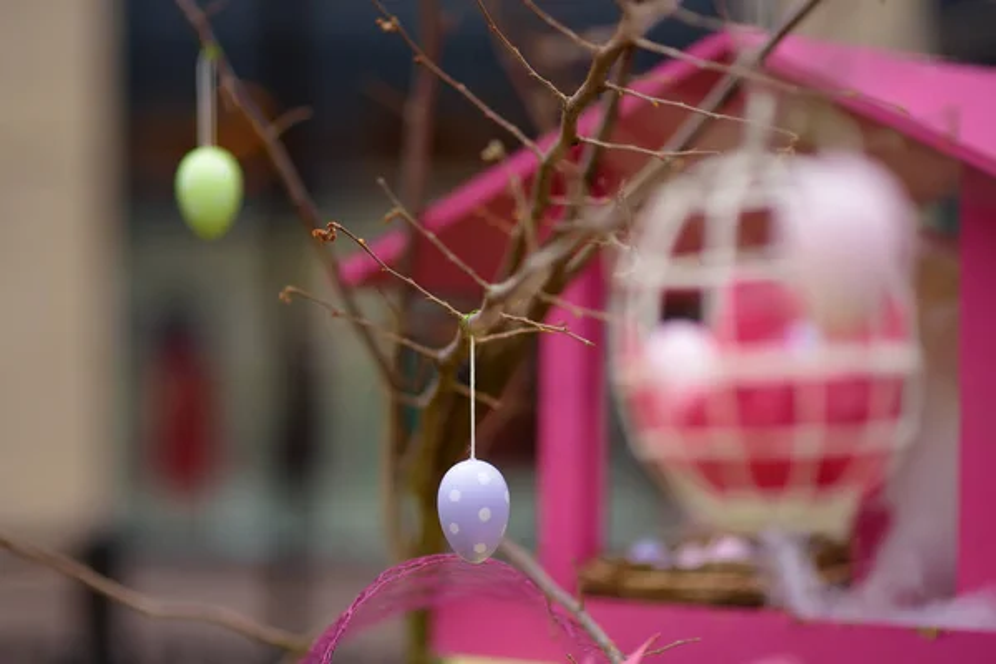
How big is the green hanging egg at pixel (209,191) along its longest side?
A: 11 cm
B: 21 cm
C: 6 cm
C
Determine whether the white wire cage ornament is narrower than 49 cm.
A: No
B: Yes
B
I'd like to know the width of the green hanging egg at pixel (209,191).
A: 13 cm
B: 7 cm
C: 2 cm
D: 4 cm
D
